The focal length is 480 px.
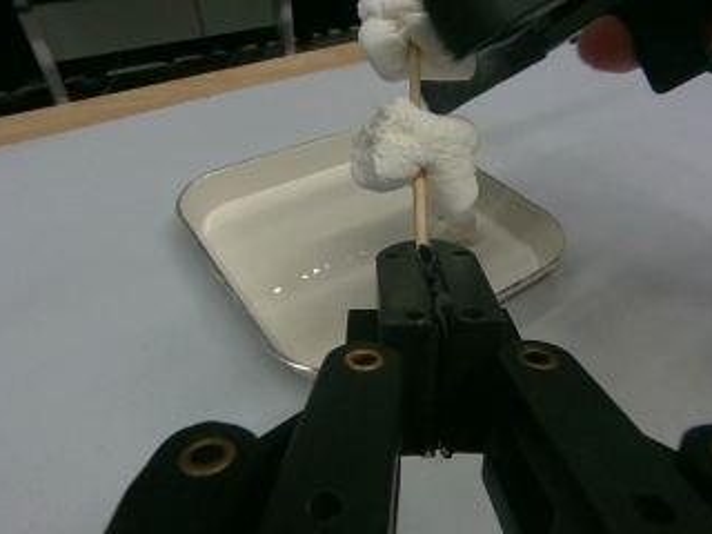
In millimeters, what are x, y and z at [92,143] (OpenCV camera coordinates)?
(-169, -80, 314)

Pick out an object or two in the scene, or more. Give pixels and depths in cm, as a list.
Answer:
- white tray (239, 239): 24.3 cm

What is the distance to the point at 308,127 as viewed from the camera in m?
0.335

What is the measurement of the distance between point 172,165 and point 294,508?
28.4cm

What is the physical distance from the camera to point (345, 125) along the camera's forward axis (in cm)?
33.8

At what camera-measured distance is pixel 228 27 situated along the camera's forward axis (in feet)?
5.300

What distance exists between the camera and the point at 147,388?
18.3cm

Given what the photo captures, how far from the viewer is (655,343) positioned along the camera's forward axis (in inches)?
7.86

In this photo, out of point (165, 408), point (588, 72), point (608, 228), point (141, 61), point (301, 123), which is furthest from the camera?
point (141, 61)

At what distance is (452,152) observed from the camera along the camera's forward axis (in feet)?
0.446

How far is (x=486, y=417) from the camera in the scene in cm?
7.8

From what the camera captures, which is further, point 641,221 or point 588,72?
point 588,72

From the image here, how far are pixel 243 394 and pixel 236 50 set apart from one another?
212.2cm

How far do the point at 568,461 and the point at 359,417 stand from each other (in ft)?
0.081

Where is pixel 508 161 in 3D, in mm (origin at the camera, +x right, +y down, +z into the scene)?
(98, -68, 305)

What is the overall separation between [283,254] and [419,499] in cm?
12.8

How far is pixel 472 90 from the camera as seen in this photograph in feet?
0.487

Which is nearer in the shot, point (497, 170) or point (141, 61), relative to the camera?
point (497, 170)
